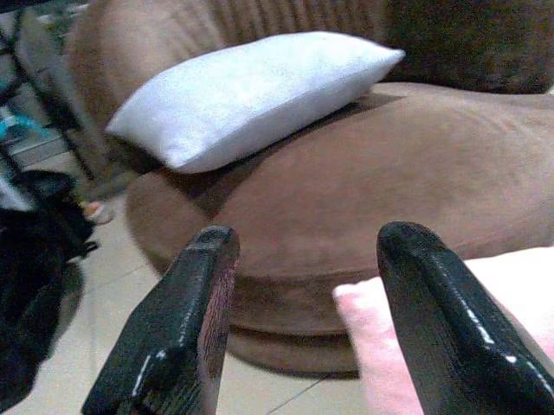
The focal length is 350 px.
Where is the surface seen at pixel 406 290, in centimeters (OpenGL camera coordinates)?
(2.9, -1.9, -8.3)

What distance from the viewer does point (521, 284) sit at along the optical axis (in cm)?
35.3

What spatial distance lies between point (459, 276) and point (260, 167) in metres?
0.460

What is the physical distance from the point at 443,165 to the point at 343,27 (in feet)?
1.459

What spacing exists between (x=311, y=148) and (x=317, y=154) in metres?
0.019

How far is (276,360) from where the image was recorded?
0.621 meters

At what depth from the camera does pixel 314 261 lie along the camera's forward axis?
0.422 m

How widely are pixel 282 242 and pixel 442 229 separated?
0.609 ft

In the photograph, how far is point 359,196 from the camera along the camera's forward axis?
0.446 m

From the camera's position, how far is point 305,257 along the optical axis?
42.3 cm

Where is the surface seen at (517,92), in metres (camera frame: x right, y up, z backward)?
(0.418, 0.201, -0.626)

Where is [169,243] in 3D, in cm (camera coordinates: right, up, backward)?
(-15.6, -5.2, -50.2)

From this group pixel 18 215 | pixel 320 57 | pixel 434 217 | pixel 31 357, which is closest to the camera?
pixel 434 217

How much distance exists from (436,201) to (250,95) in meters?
0.272

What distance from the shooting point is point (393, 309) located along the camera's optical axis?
3.77 inches

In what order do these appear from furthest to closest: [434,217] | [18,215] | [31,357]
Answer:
[18,215], [31,357], [434,217]

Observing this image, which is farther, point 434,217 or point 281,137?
point 281,137

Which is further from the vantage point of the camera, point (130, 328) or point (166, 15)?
point (166, 15)

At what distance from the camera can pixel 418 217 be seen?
0.416 metres

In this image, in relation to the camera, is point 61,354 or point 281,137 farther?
point 61,354

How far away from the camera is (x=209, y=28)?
2.392ft

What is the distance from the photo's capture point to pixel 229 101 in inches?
18.27

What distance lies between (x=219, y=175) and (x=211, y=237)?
46.0 centimetres
